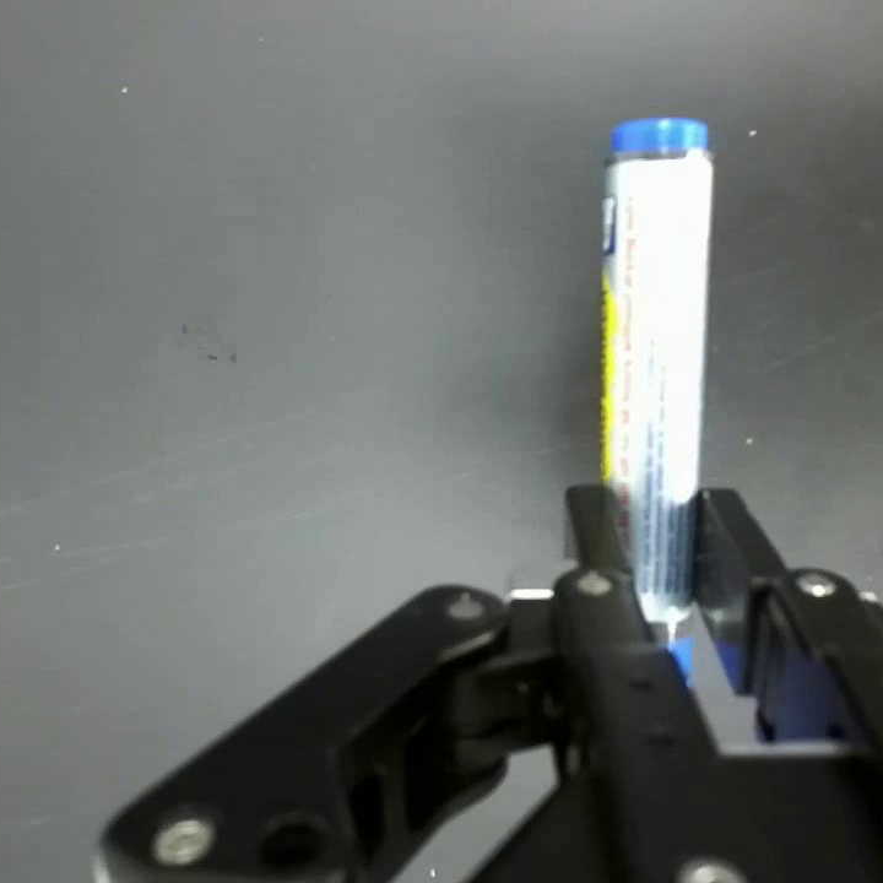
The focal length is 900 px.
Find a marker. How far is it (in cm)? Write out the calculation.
Position in the image: (657, 167)
Edges: (603, 376), (701, 380)
Size in pixels = √((701 - 603)² + (380 - 376)²) = 98 px
Physical size ≈ 1.7 cm
Depth = focal length · physical size / size in pixels = 900 · 1.7 / 98 = 15.6 cm
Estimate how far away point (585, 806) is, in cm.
8.8
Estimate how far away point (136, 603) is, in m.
0.301
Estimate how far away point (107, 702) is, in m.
0.310
